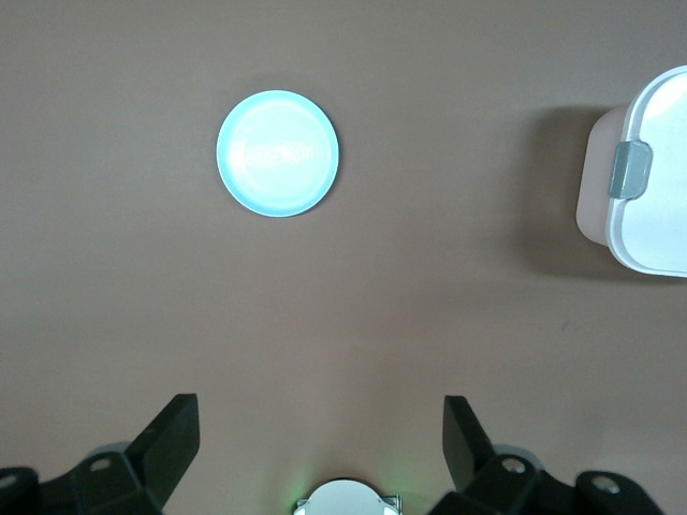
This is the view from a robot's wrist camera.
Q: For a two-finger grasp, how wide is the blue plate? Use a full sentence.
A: The real-world width of the blue plate is close to 18.3 cm.
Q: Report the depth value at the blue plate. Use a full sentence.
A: The scene depth at the blue plate is 63.1 cm.
